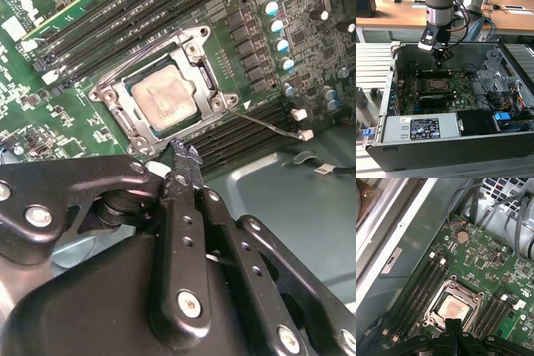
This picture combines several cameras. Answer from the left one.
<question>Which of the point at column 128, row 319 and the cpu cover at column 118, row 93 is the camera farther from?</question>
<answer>The cpu cover at column 118, row 93.</answer>
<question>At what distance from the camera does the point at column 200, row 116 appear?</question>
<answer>239mm.</answer>
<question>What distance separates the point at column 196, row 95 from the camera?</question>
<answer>224mm.</answer>
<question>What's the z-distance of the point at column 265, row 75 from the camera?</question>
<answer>226mm.</answer>
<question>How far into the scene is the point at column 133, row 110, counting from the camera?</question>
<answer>229mm.</answer>
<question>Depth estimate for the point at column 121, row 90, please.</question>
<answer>219mm.</answer>
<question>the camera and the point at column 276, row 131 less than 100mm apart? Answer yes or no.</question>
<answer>No.</answer>
